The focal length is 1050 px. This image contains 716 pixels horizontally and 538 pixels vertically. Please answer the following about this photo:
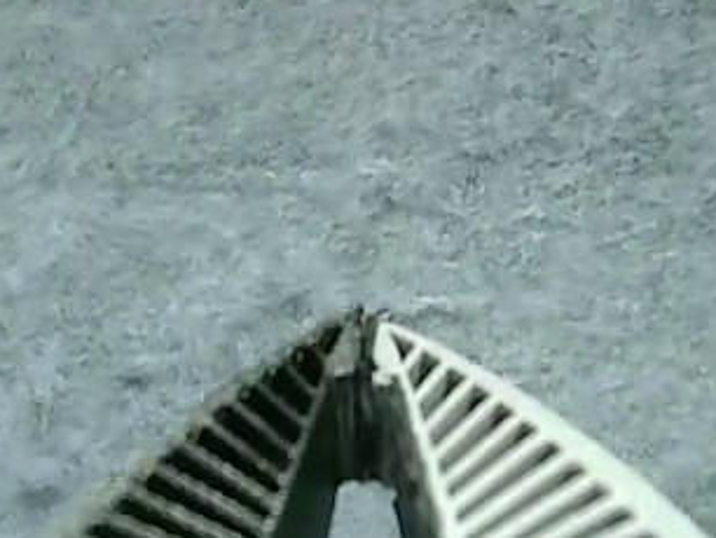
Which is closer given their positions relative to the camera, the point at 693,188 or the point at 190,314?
the point at 693,188

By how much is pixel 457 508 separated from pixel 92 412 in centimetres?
13.9

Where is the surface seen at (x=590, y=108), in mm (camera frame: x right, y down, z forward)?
(48, -33, 213)

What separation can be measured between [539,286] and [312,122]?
0.07 meters

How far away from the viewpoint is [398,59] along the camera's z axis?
23.6cm

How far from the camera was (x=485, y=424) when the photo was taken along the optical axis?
4.32 inches

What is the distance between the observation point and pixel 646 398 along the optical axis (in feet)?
0.60

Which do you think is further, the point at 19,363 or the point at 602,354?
the point at 19,363

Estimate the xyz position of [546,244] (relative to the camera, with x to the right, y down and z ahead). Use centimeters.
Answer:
(3.6, -0.5, 20.3)

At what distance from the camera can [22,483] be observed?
0.22m

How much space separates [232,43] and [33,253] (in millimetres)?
68

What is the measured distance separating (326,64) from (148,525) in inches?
6.37

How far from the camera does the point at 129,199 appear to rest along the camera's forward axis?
0.24m

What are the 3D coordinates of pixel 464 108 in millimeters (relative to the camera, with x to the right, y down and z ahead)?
(23, -34, 224)

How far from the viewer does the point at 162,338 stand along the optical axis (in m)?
0.23

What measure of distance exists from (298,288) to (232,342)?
0.056 feet

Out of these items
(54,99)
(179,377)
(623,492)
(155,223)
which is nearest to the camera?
(623,492)

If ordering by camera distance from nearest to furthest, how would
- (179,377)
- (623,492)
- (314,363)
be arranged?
(623,492) < (314,363) < (179,377)

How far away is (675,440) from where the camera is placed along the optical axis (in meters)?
0.18

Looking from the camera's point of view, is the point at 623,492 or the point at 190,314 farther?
the point at 190,314

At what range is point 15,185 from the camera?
260mm

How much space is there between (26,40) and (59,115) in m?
0.03

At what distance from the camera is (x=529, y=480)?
100 millimetres
